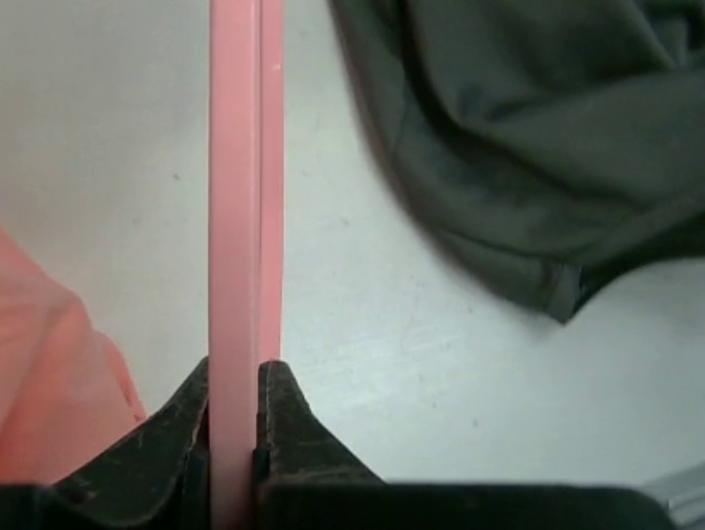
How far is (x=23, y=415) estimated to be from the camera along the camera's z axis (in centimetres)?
24.1

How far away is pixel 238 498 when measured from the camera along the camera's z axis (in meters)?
0.090

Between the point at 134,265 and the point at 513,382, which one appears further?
the point at 513,382

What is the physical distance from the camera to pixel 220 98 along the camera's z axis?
0.318ft

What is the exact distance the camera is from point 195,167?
34.8 cm

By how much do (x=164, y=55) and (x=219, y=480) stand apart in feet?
0.977

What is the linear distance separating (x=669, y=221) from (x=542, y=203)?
0.220 feet

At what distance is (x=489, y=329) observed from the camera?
400 millimetres

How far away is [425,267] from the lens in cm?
38.7

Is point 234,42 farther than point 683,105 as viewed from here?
No

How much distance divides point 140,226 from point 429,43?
0.571ft

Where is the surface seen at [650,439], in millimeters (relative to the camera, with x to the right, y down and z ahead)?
(183, 108, 434)

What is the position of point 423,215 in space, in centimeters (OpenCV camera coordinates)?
(3.8, -2.7, 38.0)

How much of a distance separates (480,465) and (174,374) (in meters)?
0.186

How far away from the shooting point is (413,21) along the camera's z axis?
35.7cm

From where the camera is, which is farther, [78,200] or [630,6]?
[630,6]

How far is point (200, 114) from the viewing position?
1.144ft

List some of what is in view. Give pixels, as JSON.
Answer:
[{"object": "salmon-pink hanger", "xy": [245, 117]}]
